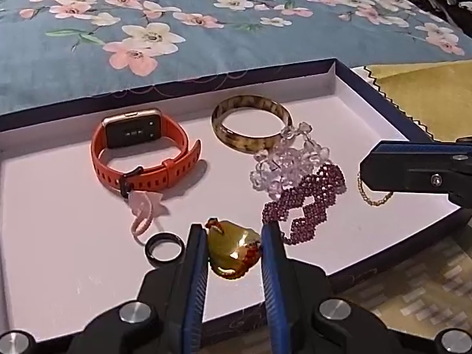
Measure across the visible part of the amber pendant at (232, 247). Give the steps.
Actual span ≈ 1.9 cm
Endpoints: (232, 222), (232, 280)
Span in the image = 280 - 222 = 58 px
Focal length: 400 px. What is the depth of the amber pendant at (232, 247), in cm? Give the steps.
Distance from the camera = focal length · actual span / span in the image = 400 · 1.9 / 58 = 13.1 cm
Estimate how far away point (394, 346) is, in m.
0.07
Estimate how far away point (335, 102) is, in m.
0.35
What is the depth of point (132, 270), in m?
0.20
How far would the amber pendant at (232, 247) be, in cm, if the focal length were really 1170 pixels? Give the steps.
Distance from the camera = focal length · actual span / span in the image = 1170 · 1.9 / 58 = 38.3 cm
